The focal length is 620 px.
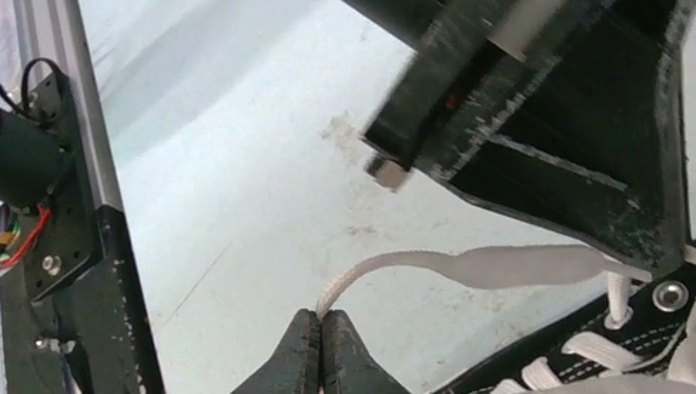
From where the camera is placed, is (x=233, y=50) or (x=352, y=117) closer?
(x=352, y=117)

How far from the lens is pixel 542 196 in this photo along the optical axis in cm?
18.2

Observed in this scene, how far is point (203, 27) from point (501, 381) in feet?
1.126

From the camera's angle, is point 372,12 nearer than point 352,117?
Yes

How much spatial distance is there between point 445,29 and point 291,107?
0.260 m

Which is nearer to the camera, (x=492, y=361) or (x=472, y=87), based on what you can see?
(x=472, y=87)

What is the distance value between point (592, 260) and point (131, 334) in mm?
287

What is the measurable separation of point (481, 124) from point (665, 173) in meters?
0.051

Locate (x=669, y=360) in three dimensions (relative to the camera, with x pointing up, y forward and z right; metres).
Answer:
(-0.049, 0.184, 0.097)

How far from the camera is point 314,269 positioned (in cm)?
33.3

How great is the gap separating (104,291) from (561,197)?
323 mm

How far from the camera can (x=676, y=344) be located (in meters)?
0.184

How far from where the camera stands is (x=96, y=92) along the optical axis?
505mm

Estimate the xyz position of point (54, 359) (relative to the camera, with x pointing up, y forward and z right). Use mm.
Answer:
(-110, 400, -199)

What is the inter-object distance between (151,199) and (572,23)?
34.5 centimetres

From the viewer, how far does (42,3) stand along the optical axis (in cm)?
59.0

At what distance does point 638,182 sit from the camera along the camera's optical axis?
169mm

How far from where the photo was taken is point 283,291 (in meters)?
0.338

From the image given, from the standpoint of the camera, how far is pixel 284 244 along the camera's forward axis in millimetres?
349

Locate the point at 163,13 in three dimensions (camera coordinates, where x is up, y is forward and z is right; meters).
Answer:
(0.143, 0.489, -0.146)

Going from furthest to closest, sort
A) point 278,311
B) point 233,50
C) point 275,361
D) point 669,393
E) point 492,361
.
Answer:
point 233,50 > point 278,311 > point 492,361 > point 669,393 > point 275,361

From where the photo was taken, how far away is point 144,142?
44.4cm

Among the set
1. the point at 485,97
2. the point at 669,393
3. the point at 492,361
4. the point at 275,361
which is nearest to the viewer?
the point at 275,361
